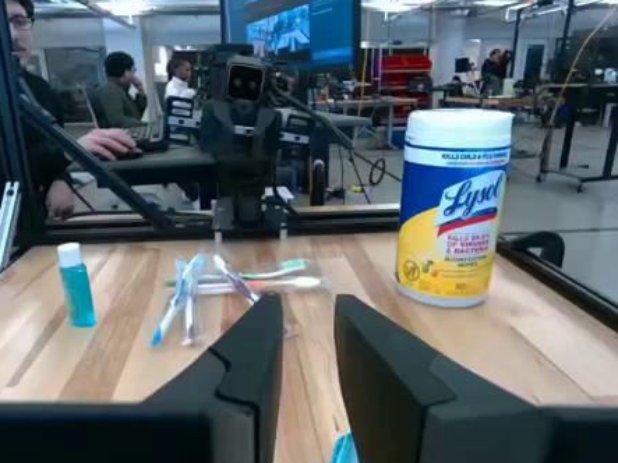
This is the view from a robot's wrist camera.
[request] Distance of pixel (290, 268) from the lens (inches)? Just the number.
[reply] 24.9
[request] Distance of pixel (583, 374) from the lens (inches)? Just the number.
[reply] 16.5
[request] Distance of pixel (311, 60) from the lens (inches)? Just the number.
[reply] 45.2
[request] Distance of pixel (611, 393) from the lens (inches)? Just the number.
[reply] 15.5
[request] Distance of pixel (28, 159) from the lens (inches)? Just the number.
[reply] 26.3
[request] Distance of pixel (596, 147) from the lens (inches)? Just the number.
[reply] 212.6
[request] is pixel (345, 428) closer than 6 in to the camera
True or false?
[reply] false
